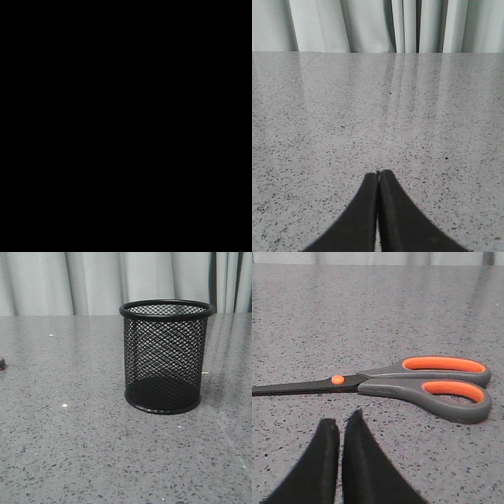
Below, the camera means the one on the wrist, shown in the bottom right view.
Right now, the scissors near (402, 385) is 0.162m from the gripper tips.
